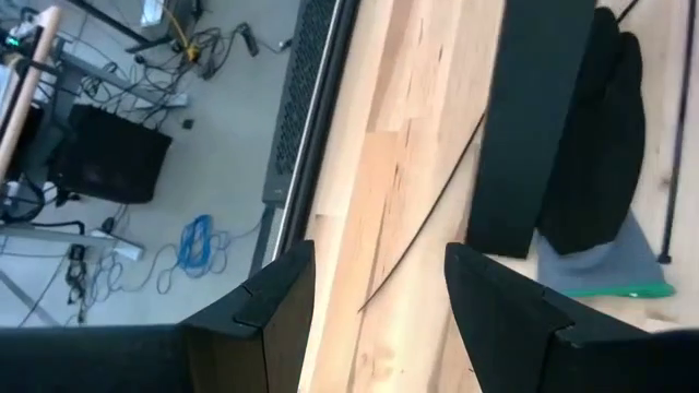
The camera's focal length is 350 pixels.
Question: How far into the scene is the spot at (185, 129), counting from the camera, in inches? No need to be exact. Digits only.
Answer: 87

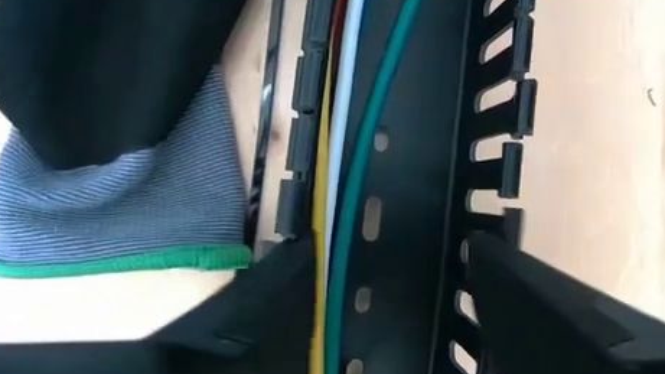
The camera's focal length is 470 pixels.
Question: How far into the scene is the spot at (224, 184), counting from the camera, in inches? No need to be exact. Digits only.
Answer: 6

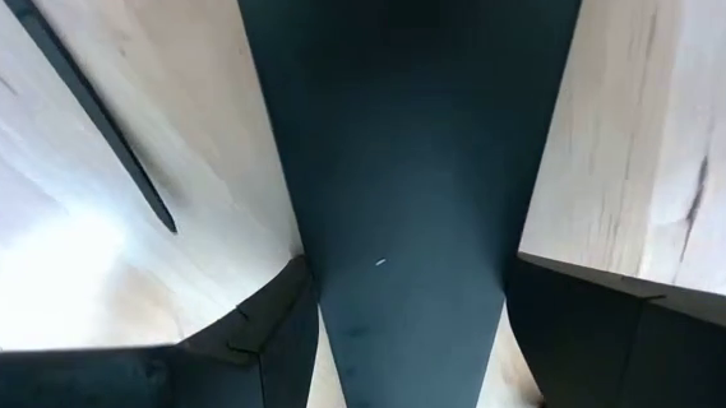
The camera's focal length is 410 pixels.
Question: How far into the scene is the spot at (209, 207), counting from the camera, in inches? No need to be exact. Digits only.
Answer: 4

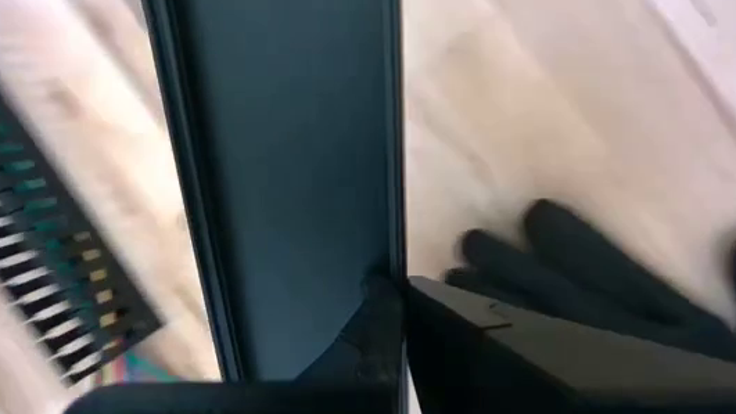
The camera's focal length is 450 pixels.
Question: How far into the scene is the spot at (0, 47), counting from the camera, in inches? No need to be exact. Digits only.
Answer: 11

